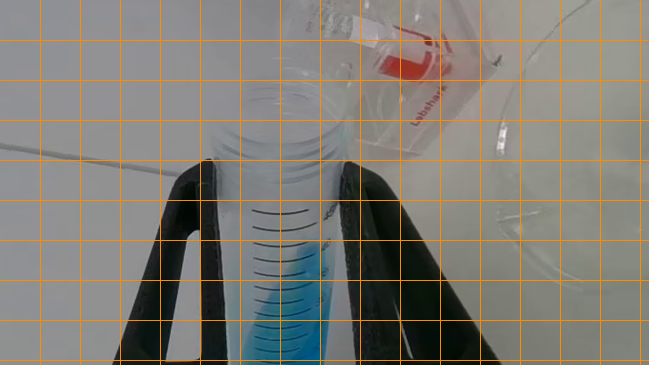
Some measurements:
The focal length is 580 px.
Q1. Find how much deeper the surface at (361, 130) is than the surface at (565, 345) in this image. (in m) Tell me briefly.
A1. The surface at (361, 130) sits 0.093 meters further back.

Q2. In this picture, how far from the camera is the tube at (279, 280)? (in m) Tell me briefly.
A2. The tube at (279, 280) sits about 0.140 meters away.

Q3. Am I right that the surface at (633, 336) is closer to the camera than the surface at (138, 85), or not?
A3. Yep

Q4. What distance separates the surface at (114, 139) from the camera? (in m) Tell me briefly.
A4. It's about 0.432 meters away.

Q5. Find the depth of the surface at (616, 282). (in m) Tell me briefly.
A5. It's 0.263 meters away.

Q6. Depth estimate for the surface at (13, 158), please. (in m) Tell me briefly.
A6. Roughly 0.381 meters.

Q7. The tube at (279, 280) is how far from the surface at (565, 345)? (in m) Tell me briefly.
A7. 0.216 meters

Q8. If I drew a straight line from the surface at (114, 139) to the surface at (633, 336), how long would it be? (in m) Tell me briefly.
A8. approx 0.352 meters

